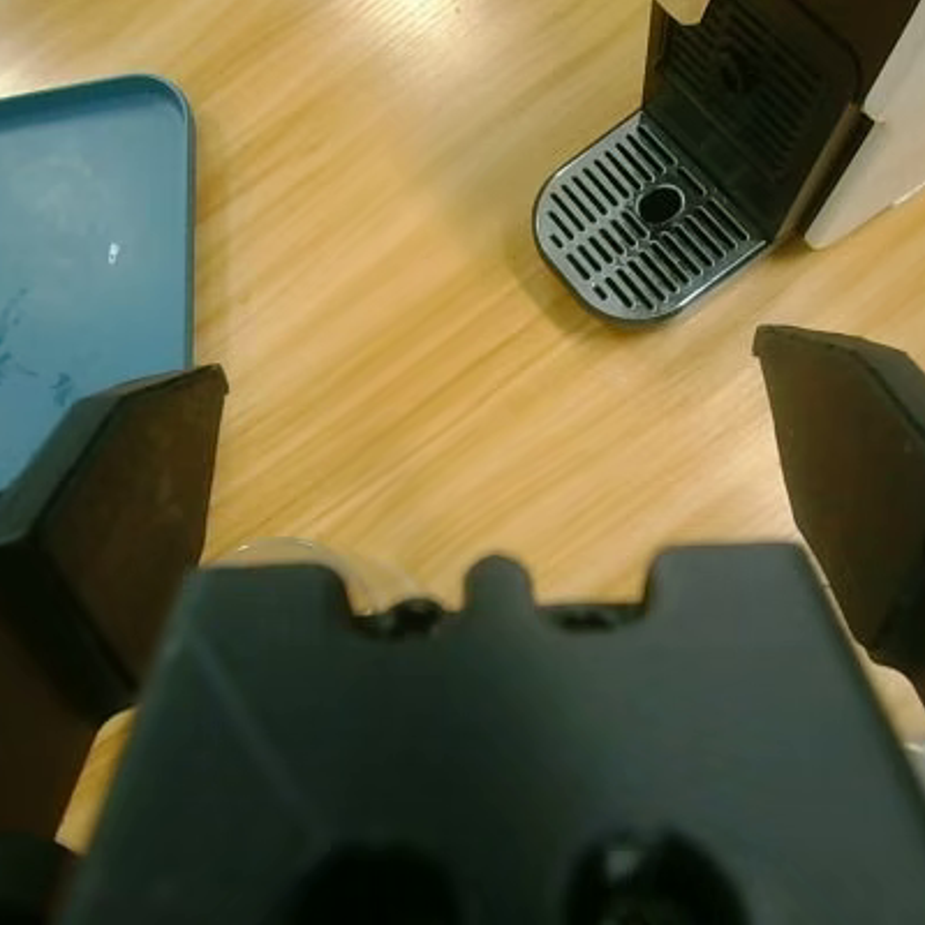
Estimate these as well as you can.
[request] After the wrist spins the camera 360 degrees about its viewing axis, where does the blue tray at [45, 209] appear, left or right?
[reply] left
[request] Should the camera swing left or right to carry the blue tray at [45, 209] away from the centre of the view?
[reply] right
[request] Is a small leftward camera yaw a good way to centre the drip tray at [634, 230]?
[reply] no
